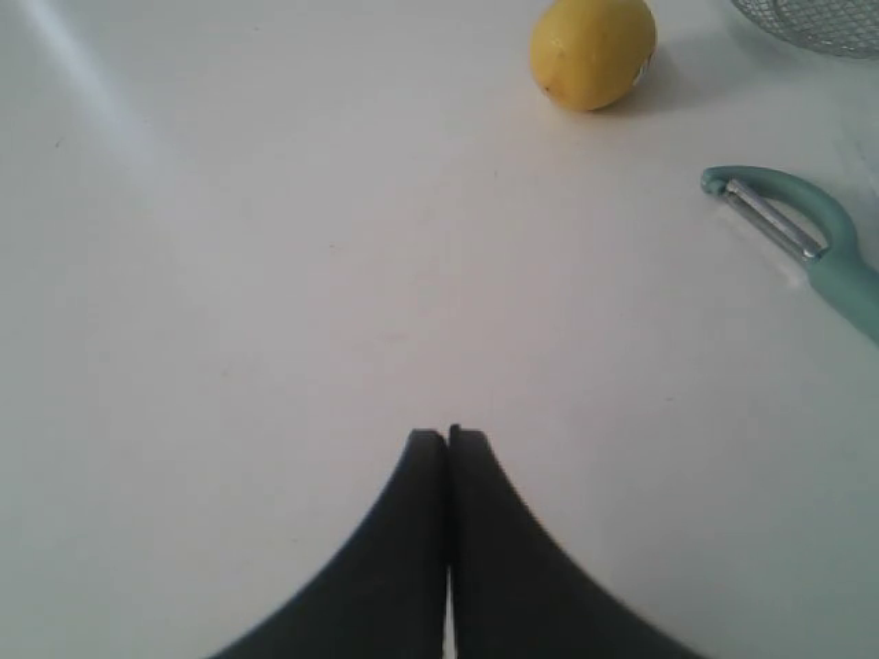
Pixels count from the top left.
Facing the camera, which way do I nudge the teal-handled peeler so it gets nearer the lemon, my right or left?
Right.
Suppose the lemon is dragged straight away from the teal-handled peeler. Which way does it move in the camera's view, left or right?
Left.
Cropping in from just one edge, from which edge, bottom or top, would the lemon survive longer than the teal-handled peeler?
Bottom.
